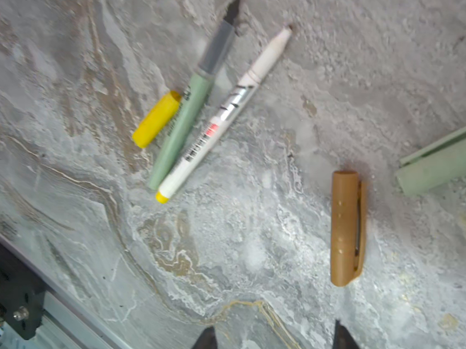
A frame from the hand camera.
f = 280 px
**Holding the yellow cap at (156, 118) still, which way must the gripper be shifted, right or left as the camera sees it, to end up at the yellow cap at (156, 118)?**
left

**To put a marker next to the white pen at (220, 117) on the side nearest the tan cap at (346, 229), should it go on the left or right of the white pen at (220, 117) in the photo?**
right

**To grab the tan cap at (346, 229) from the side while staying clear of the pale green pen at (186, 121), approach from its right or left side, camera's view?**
right

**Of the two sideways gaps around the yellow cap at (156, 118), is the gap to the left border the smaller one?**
yes

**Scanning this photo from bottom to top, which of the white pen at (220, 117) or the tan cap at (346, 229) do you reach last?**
the white pen

